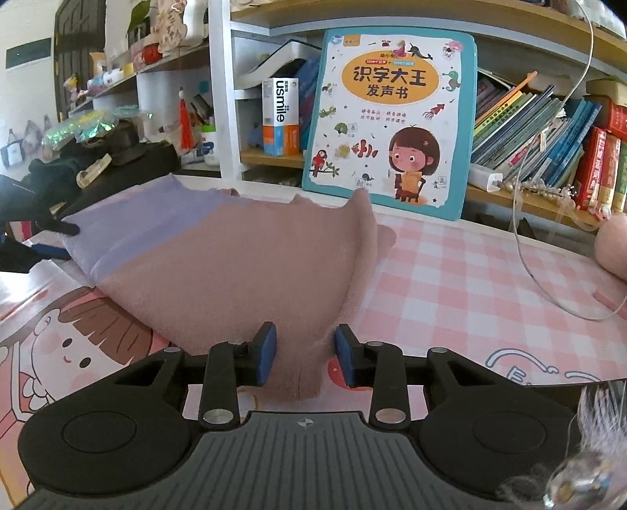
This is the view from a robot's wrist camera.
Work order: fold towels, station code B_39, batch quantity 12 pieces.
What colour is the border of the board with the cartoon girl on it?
The border is teal blue.
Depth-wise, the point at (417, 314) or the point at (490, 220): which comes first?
point at (417, 314)
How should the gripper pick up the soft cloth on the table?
Pinch a raised fold and lift gently.
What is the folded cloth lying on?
The cloth is lying on a table with a pink and white checked cover.
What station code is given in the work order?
B_39
